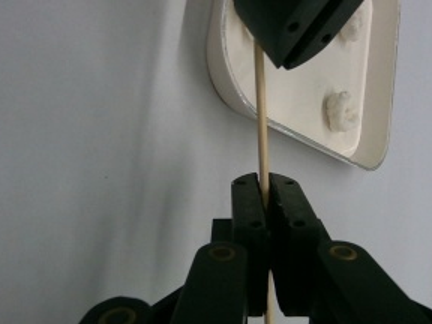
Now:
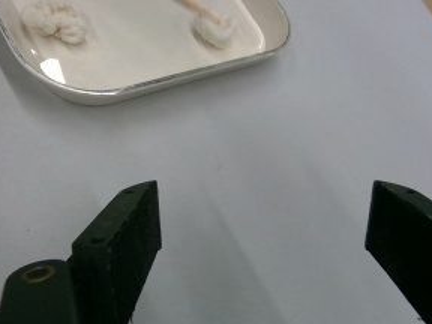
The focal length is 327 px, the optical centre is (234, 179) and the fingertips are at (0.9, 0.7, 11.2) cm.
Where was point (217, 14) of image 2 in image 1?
[350, 104]
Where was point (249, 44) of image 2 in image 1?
[348, 142]
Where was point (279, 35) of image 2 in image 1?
[372, 157]
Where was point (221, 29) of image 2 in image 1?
[346, 118]
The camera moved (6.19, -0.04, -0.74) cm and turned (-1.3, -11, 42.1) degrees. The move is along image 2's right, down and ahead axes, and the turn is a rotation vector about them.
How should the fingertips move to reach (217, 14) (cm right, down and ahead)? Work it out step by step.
Same point in image 1: (350, 104)
Lens distortion: small
Corrected for the turn = (350, 104) rotated by (1.3, 11, -42.1) degrees = (329, 5)
Disparity in x = 329 - 217 = 112 px
Pixels from centre = 329 - 234 = 95 px
Depth = (focal length * move right - pixels from centre * move ahead) / disparity = (327 * 6.19 - 95 * (-0.74)) / 112 = (2024.13 - (-70.3)) / 112 = 2094.43 / 112 = 18.7 cm
Right of the camera = (x - centre x) * depth / focal length = (217 - 234) * 18.7 / 327 = -1.0 cm
Down from the camera = (y - centre y) * depth / focal length = (14 - 179) * 18.7 / 327 = -9.4 cm
Offset = (right, down, depth) - fingertips = (-1.0, -9.4, 18.7) - (0.9, 0.7, 11.2) = (-1.9, -10.1, 7.5) cm
Between the fingers? no
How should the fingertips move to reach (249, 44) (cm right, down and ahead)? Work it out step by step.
Same point in image 1: (348, 142)
Lens distortion: small
Corrected for the turn = (348, 142) rotated by (1.3, 11, -42.1) degrees = (355, 36)
Disparity in x = 355 - 249 = 106 px
Pixels from centre = 355 - 234 = 121 px
Depth = (focal length * move right - pixels from centre * move ahead) / disparity = (327 * 6.19 - 121 * (-0.74)) / 106 = (2024.13 - (-89.54)) / 106 = 2113.67 / 106 = 19.9 cm
Right of the camera = (x - centre x) * depth / focal length = (249 - 234) * 19.9 / 327 = 0.9 cm
Down from the camera = (y - centre y) * depth / focal length = (44 - 179) * 19.9 / 327 = -8.2 cm
Offset = (right, down, depth) - fingertips = (0.9, -8.2, 19.9) - (0.9, 0.7, 11.2) = (0.0, -8.9, 8.7) cm
Between the fingers? no
